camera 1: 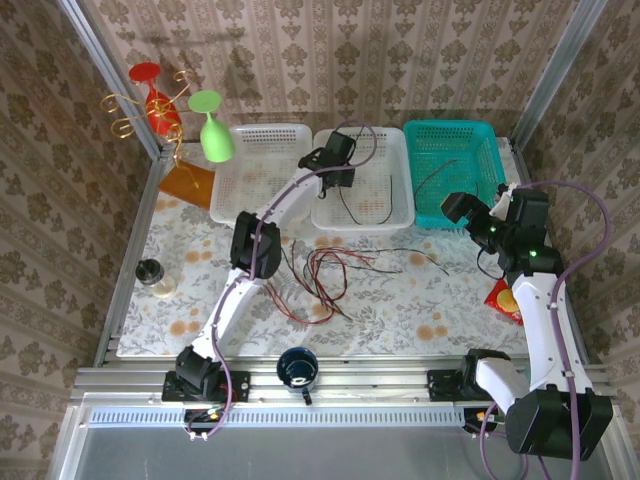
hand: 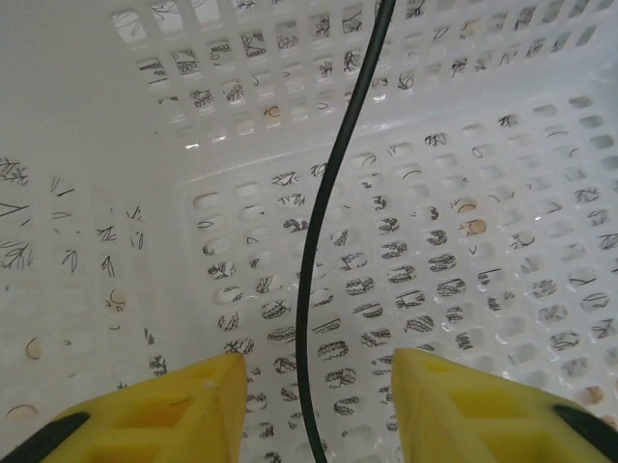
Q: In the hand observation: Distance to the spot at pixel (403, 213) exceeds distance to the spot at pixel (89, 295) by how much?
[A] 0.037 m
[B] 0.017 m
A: [A] 0.037 m
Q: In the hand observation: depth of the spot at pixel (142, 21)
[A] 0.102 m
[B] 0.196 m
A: [A] 0.102 m
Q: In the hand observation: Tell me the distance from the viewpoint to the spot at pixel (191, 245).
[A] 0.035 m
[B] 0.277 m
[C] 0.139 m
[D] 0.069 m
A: [C] 0.139 m
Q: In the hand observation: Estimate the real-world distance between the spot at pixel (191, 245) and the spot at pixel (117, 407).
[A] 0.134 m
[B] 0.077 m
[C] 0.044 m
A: [B] 0.077 m
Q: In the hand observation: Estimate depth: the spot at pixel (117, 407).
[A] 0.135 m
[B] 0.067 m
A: [B] 0.067 m
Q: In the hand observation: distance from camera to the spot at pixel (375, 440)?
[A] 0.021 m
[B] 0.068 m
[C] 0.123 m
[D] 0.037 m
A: [C] 0.123 m
